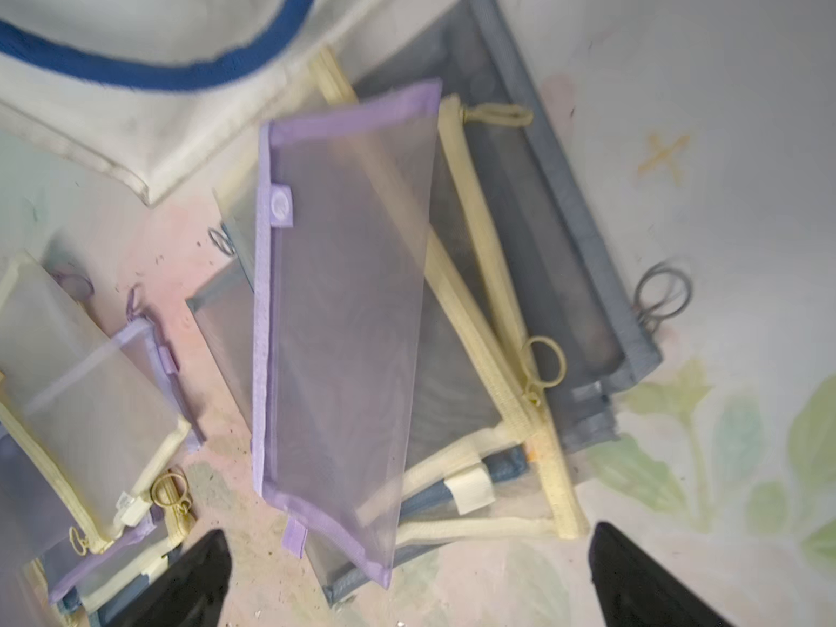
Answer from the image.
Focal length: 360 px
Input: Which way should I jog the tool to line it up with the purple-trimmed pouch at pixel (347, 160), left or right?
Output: Left.
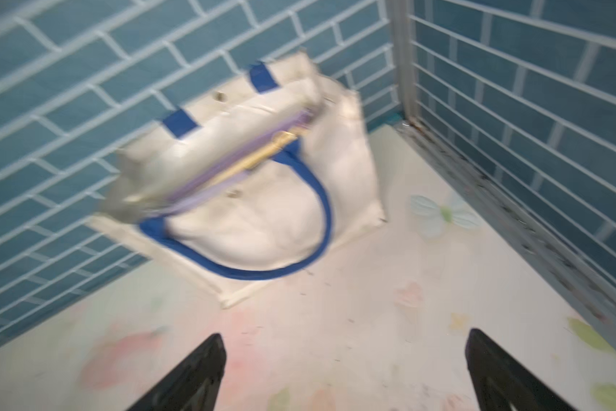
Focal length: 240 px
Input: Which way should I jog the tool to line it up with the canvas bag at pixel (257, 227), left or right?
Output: Left.
